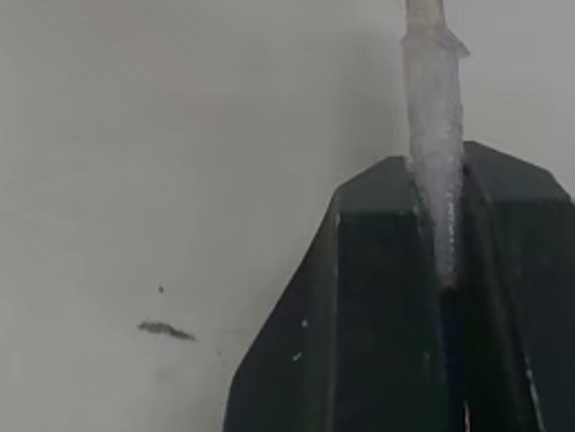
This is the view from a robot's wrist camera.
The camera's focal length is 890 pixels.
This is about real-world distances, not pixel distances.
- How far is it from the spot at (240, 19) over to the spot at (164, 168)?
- 1.1 in.
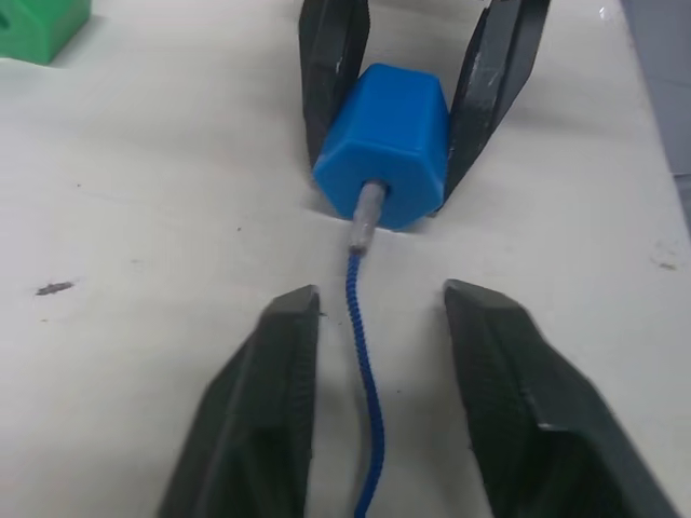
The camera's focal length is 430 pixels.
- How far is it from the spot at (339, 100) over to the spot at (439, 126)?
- 1.0 in.
